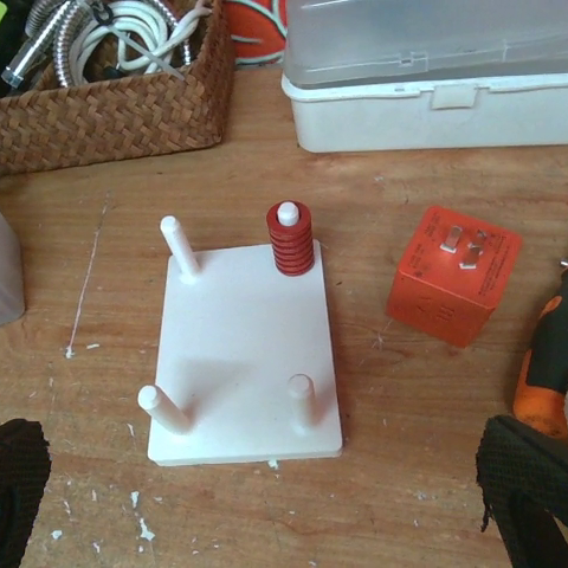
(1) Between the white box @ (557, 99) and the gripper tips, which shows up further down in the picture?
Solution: the gripper tips
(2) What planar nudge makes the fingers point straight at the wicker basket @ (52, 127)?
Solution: 198 mm to the left, 10 mm up
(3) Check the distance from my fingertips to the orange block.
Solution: 223 mm
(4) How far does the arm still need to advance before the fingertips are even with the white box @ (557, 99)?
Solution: 311 mm
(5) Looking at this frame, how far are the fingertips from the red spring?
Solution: 219 mm
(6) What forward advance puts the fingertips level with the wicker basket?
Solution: 368 mm
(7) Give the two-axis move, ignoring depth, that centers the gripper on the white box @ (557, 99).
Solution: 226 mm to the right, 40 mm up
